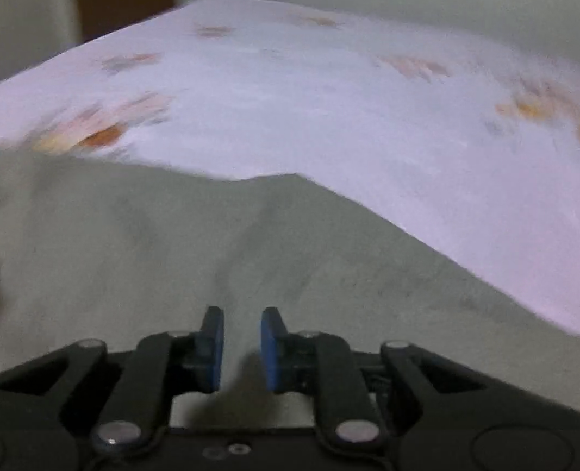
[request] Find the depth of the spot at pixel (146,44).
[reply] Approximately 72.2 centimeters.
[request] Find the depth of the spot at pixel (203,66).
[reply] Approximately 60.3 centimeters.
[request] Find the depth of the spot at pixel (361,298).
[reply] Approximately 19.7 centimeters.
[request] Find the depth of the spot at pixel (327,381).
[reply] Approximately 7.7 centimeters.
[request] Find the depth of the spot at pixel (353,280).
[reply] Approximately 20.5 centimeters.
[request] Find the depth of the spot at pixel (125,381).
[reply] Approximately 7.1 centimeters.
